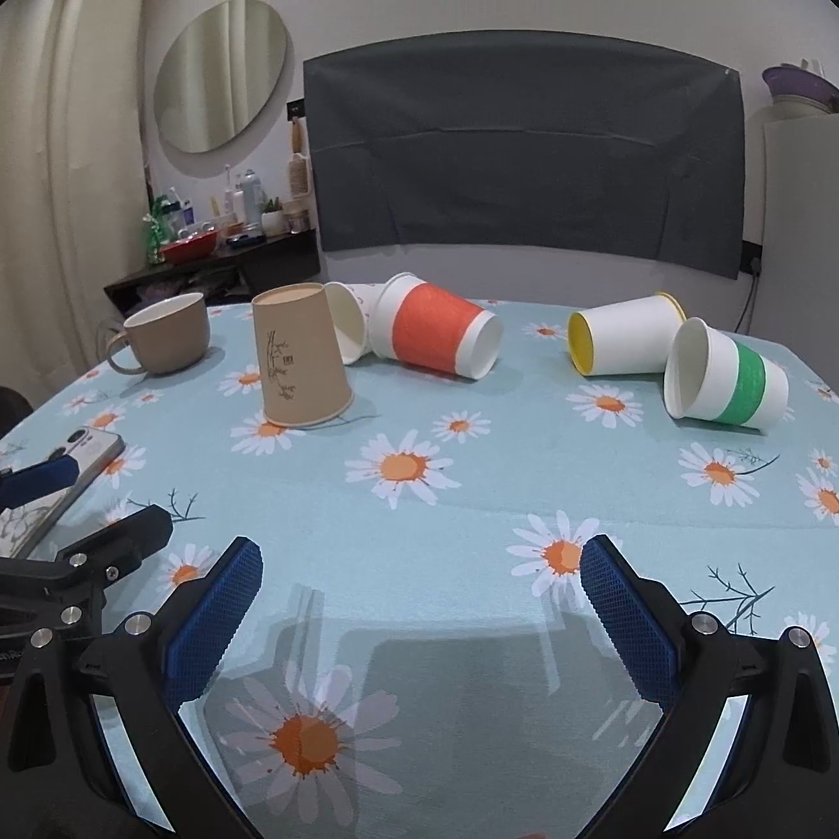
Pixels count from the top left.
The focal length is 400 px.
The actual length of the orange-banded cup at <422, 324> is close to 104 mm.
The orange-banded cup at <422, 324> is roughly 61 mm across.
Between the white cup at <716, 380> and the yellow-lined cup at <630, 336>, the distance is 84 mm.
